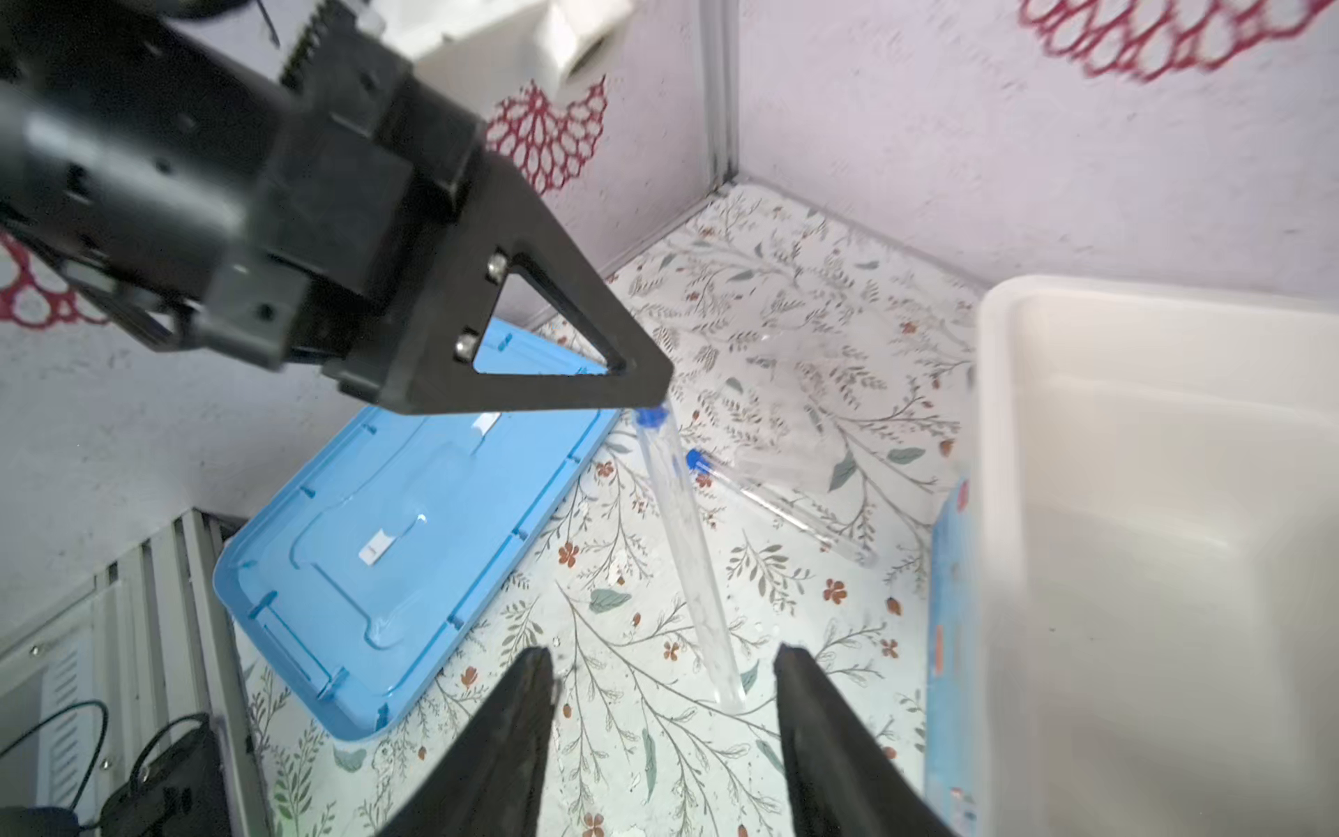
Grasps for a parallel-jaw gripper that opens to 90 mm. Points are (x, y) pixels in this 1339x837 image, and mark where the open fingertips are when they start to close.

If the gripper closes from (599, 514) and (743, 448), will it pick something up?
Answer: Yes

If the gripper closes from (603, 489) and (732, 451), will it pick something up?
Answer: Yes

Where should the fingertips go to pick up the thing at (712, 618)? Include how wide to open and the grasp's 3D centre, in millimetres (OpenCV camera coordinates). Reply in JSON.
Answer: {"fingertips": [[628, 497], [715, 480]], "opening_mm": 35, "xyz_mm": [2, 30, 183]}

